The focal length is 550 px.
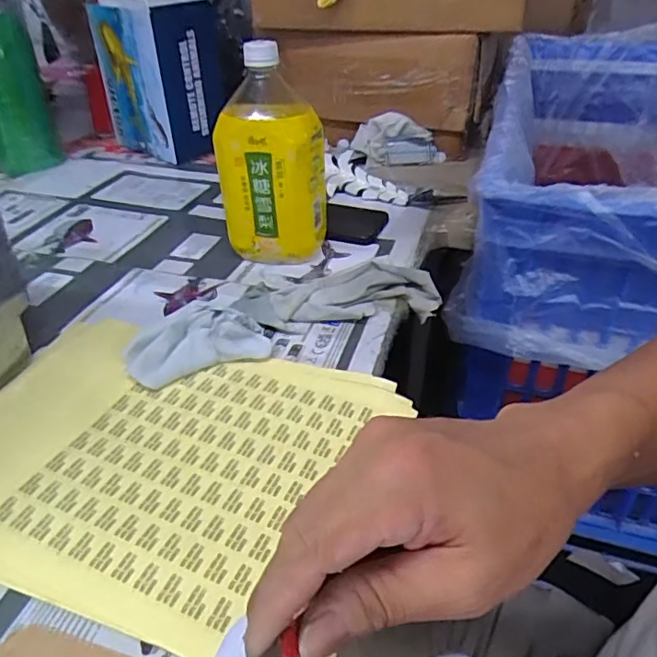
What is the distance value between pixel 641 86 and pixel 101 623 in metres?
1.251

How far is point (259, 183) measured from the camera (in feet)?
1.704

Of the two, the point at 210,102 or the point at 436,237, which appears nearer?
the point at 436,237

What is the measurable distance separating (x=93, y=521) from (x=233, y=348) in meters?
0.165

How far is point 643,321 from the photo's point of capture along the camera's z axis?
0.511 metres

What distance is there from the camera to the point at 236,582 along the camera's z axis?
0.287 meters

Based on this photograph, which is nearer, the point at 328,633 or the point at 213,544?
the point at 328,633

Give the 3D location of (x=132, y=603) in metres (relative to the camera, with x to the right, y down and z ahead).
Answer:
(-0.099, 0.139, 0.280)

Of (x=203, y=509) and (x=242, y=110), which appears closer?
(x=203, y=509)

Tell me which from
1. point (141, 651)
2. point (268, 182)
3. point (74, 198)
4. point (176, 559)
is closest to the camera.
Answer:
point (141, 651)

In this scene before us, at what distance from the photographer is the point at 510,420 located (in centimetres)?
25.3

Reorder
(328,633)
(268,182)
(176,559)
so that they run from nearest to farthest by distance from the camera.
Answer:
(328,633) → (176,559) → (268,182)

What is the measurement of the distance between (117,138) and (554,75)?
0.847 meters

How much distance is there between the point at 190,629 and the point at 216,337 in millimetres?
218

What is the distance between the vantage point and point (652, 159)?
113.8 cm

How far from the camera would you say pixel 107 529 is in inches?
12.34

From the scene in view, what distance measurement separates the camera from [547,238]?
0.489 metres

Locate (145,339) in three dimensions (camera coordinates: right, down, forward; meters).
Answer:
(-0.143, 0.008, 0.434)

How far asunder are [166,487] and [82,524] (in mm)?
49

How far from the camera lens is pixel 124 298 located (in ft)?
1.727

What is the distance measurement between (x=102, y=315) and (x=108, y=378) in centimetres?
10.0

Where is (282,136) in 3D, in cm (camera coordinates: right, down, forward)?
(-4.0, -17.0, 48.9)

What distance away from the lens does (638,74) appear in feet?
3.519
